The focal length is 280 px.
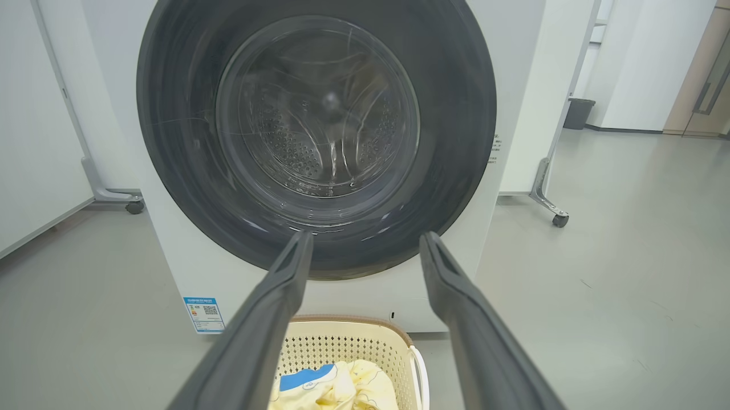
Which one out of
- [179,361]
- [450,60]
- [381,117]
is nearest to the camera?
[450,60]

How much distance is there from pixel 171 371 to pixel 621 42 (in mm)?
3796

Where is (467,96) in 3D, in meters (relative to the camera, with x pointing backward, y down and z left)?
(-0.362, -0.131, -0.137)

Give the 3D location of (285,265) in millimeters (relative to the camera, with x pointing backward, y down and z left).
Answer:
(-90, 22, 24)

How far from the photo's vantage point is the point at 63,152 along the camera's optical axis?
3.052 feet

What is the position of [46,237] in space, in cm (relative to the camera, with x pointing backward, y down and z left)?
(-94.4, 14.1, 112.0)

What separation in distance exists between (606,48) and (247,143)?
3.641 metres

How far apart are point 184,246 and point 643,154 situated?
282.3 cm

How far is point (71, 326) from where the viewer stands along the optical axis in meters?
0.628

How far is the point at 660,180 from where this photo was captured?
4.968 ft

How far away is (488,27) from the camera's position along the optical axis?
35.6cm

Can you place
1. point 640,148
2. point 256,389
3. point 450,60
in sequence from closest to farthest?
point 256,389
point 450,60
point 640,148

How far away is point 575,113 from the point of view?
9.386 ft

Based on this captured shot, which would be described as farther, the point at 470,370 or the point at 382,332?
the point at 382,332

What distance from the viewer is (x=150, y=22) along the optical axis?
1.050 ft

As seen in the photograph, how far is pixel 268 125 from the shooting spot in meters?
0.439

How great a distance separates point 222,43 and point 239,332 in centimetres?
39.4

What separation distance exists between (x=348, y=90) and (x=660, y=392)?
0.846 meters

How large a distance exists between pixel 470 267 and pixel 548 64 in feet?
2.983

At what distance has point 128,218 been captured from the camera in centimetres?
107.6

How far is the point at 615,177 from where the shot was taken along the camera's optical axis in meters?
1.553

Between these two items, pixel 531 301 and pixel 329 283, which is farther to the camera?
pixel 531 301

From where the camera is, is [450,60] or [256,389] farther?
[450,60]
